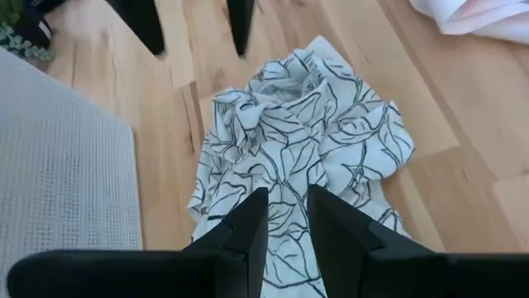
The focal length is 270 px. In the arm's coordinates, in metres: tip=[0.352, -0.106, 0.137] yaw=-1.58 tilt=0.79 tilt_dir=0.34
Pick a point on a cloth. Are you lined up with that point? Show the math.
Cloth: pixel (307, 131)
Spot straight below the gripper: (332, 230)
Error right in the image ≈ -0.009 m
Error up in the image ≈ 0.078 m
Image right, in the arm's axes = (cos(yaw), sin(yaw)) = (cos(-1.58), sin(-1.58)) = (-0.009, -1.000)
Image up, in the arm's axes = (-sin(yaw), cos(yaw)) = (1.000, -0.009)
Move = error right * image right + error up * image up = -0.009 * (-0.009, -1.000) + 0.078 * (1.000, -0.009) = (0.078, 0.008) m
Target = tip + move = (0.352, -0.106) + (0.078, 0.008) = (0.430, -0.098) m
Distance to move = sqrt(0.078^2 + 0.008^2) = 0.078 m
Lined up (within 0.02 m)? 0.078 >= 0.02, so no
